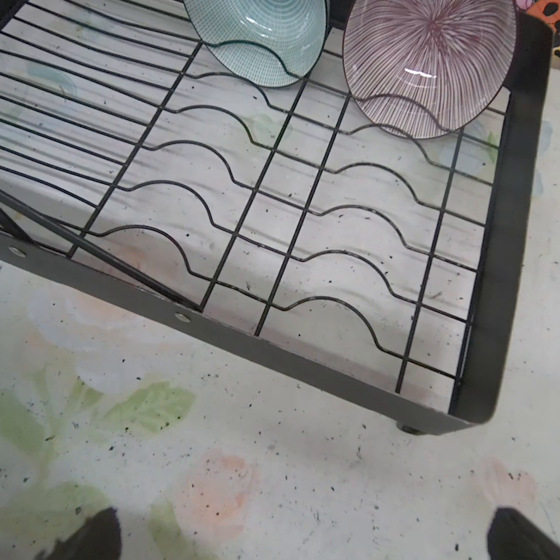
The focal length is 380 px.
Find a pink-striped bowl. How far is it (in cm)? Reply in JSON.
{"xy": [430, 33], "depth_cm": 28.3}
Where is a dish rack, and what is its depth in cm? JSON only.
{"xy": [27, 112], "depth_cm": 29.3}
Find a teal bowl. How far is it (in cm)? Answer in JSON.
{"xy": [255, 5], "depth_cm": 29.2}
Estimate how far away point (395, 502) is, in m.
0.22
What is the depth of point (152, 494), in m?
0.22
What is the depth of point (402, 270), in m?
0.25
